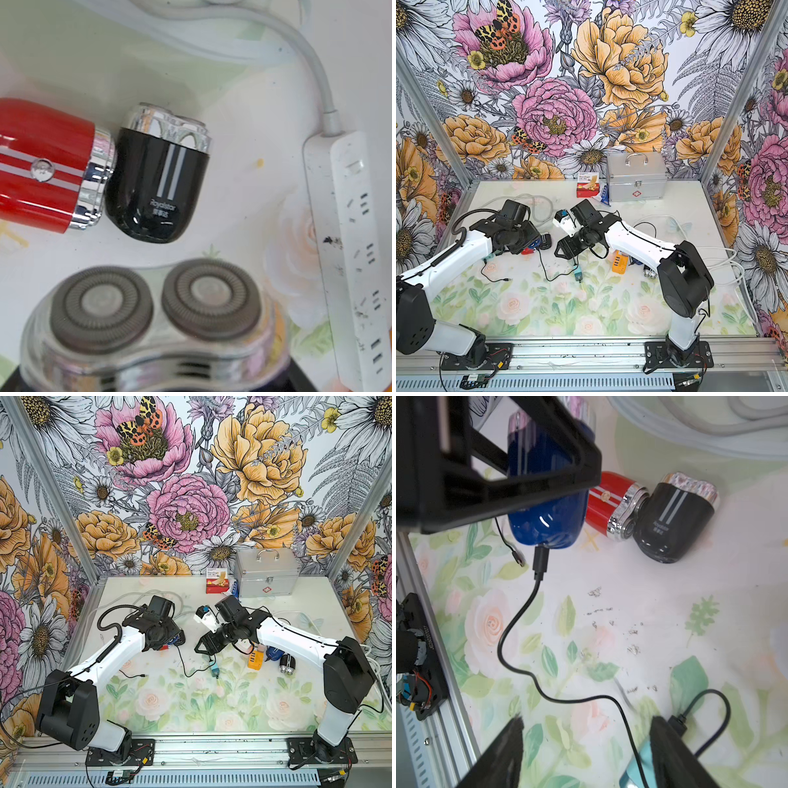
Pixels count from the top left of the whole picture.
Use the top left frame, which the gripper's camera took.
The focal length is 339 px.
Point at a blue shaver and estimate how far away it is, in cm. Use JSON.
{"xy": [145, 314], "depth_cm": 6.9}
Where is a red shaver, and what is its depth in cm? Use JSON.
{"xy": [30, 165], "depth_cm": 15.7}
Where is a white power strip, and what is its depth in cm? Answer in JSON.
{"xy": [351, 261], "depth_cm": 26.6}
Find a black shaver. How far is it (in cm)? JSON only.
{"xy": [159, 183], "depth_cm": 18.3}
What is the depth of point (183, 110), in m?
0.222
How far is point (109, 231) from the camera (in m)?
0.209
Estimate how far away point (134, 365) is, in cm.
6.4
